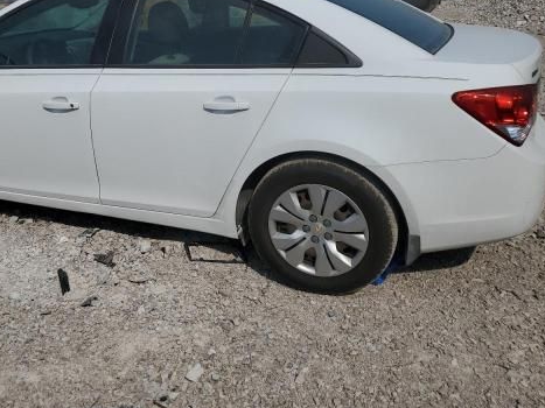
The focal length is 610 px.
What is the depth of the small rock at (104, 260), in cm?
359.0
